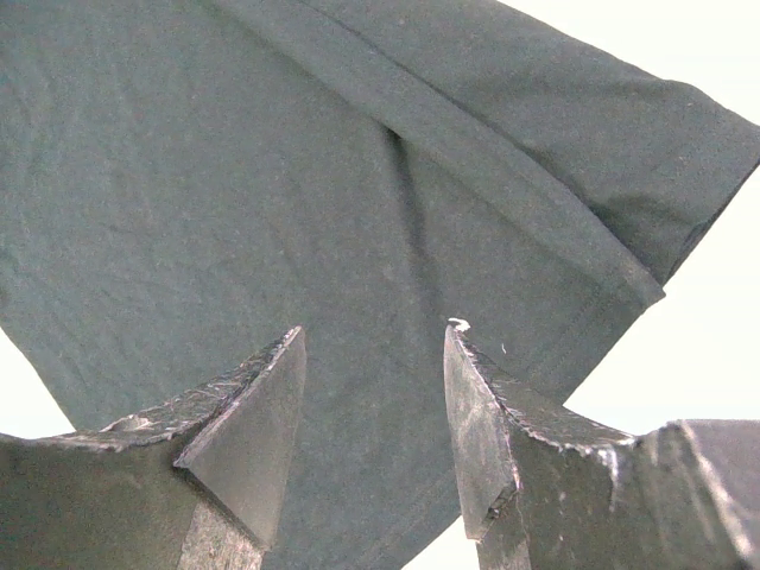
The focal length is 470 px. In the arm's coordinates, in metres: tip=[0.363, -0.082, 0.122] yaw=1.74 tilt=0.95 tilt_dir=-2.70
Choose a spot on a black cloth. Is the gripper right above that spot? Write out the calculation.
Black cloth: pixel (230, 172)
Going straight down, the gripper lands at: (453, 321)
Gap right in the picture ≈ -0.148 m
Gap up in the picture ≈ 0.094 m
Picture right, in the arm's axes = (cos(yaw), sin(yaw)) = (cos(1.74), sin(1.74)) = (-0.168, 0.986)
Picture up, in the arm's axes = (-sin(yaw), cos(yaw)) = (-0.986, -0.168)
Move = gap right × picture right + gap up × picture up = -0.148 × (-0.168, 0.986) + 0.094 × (-0.986, -0.168) = (-0.068, -0.162) m
Target = tip + move = (0.363, -0.082) + (-0.068, -0.162) = (0.295, -0.244) m
Length of the move = √((-0.068)² + (-0.162)²) = 0.176 m
Lined up (within 0.02 m)? 0.176 ≥ 0.02, so no
